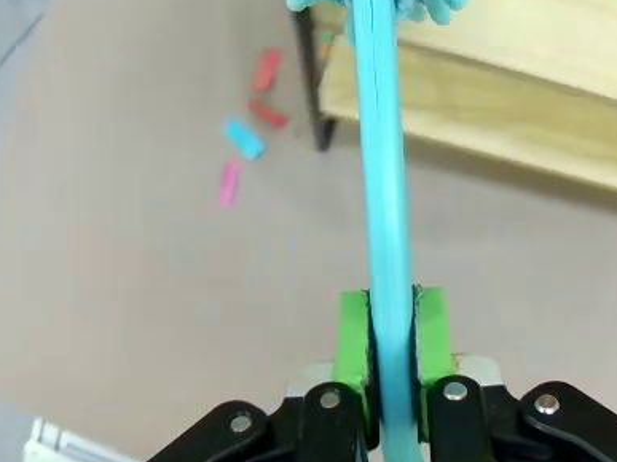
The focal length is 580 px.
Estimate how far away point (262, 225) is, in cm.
61.6
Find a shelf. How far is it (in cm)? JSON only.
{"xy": [605, 3], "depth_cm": 30.2}
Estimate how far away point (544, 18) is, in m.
0.30
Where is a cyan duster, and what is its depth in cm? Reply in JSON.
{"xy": [380, 131], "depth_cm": 12.7}
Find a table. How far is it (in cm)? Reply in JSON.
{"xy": [123, 244], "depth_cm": 60.8}
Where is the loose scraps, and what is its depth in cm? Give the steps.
Location: (246, 131)
Opposite edges: (227, 122), (259, 155)
Span in pixels = √((259 - 227)² + (155 - 122)²) = 46 px
Real span ≈ 5.3 cm
Depth = focal length × real span / span in pixels = 580 × 5.3 / 46 = 66.8 cm
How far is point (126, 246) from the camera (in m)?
0.61
